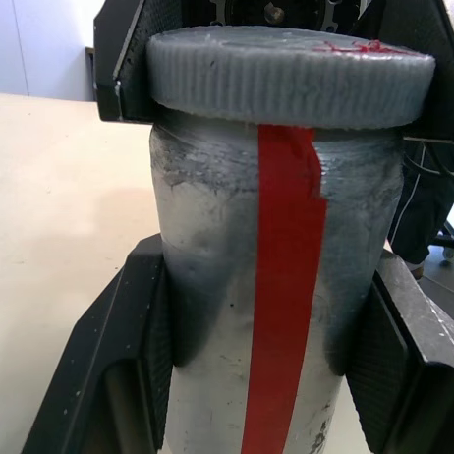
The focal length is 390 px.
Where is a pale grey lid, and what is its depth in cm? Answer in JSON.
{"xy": [211, 85], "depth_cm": 5.4}
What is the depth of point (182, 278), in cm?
7.0
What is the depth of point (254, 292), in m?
0.063
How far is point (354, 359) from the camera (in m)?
0.078
